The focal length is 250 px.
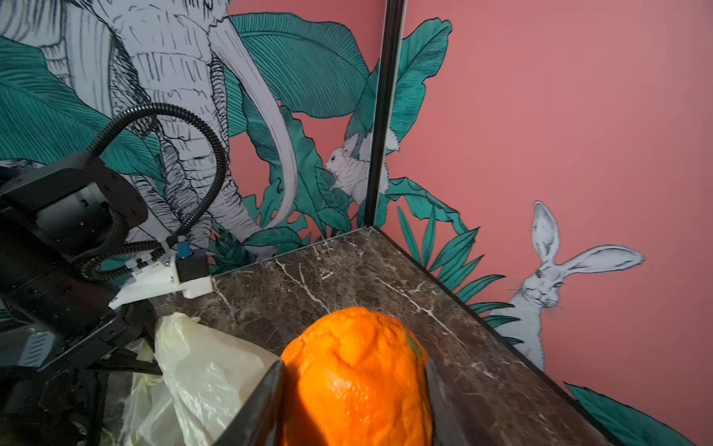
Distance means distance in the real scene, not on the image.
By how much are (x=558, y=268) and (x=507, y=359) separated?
0.684 ft

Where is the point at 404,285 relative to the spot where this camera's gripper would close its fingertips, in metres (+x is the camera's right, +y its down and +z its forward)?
(0.138, 0.093, 0.586)

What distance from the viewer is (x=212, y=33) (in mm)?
463

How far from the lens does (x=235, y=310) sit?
57.3 cm

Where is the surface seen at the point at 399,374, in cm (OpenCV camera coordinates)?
(1.4, 4.2, 7.7)

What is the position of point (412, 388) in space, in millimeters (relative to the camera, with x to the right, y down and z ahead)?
(18, 45, 76)

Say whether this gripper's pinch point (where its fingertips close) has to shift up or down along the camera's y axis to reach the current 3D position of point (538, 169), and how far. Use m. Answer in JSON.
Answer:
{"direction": "up", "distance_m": 0.153}

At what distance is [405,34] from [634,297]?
0.681 metres

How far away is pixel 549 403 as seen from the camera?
46.9 cm

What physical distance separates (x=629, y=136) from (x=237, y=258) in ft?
2.756

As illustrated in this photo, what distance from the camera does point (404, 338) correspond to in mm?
88

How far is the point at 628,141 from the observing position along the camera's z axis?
35.7 centimetres

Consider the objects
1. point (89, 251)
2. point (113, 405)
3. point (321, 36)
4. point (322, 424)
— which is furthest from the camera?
point (321, 36)

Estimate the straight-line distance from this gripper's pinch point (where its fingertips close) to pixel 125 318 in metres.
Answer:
0.274

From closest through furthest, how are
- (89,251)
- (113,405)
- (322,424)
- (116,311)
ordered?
1. (322,424)
2. (89,251)
3. (116,311)
4. (113,405)

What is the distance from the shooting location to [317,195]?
77.3cm

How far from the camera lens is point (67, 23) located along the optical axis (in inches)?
14.66

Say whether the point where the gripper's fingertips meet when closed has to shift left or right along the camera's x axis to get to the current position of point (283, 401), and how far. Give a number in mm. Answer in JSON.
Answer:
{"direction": "left", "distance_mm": 22}

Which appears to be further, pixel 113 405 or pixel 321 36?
pixel 321 36

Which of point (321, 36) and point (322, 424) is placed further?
point (321, 36)

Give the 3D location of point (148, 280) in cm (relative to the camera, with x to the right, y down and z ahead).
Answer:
(-22.2, 5.2, 27.0)

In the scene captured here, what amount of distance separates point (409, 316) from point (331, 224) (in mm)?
396

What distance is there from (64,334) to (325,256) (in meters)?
0.547

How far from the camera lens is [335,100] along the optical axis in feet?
2.156

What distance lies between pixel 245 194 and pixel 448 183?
1.700 feet

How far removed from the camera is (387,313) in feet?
1.985

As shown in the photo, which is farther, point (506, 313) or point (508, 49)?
point (506, 313)
